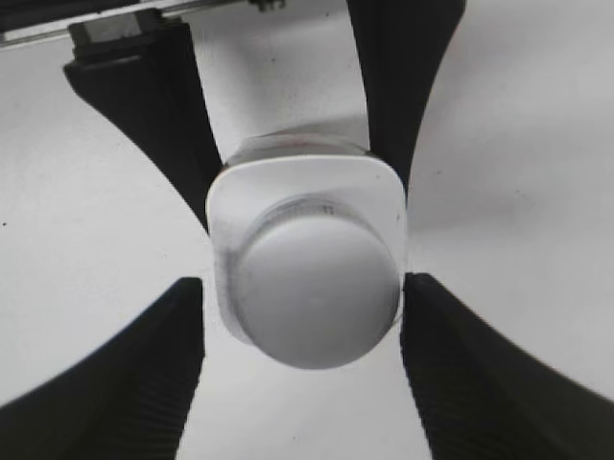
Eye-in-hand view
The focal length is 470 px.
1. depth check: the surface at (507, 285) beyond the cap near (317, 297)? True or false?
True
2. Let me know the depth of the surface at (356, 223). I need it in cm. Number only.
9.8
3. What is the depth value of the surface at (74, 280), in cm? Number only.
23.2
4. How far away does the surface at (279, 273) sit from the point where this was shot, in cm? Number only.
9.8
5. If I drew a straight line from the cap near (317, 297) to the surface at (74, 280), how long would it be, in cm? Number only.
17.7
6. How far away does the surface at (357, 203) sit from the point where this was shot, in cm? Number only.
11.7
